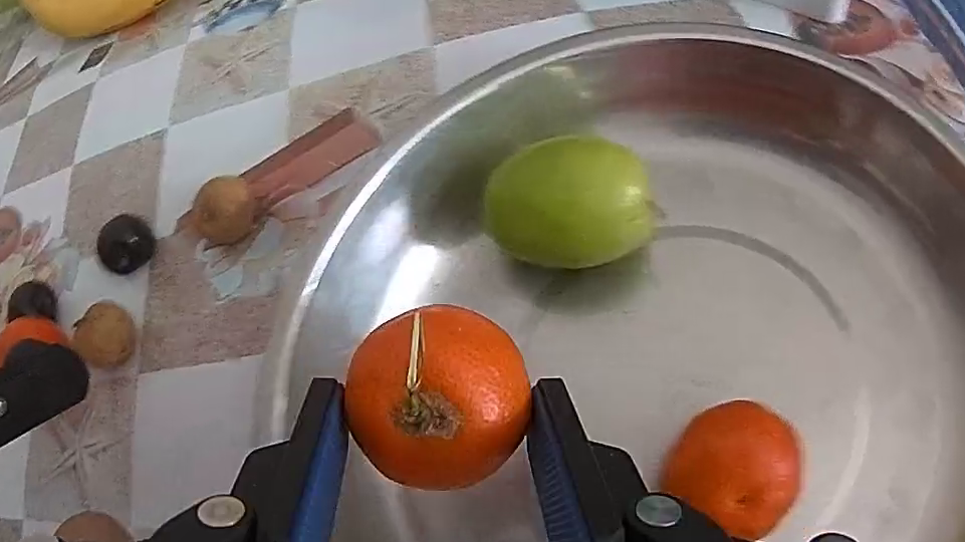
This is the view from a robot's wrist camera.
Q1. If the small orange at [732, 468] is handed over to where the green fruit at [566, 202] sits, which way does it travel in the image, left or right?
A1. left

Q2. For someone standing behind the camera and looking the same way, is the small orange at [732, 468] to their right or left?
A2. right

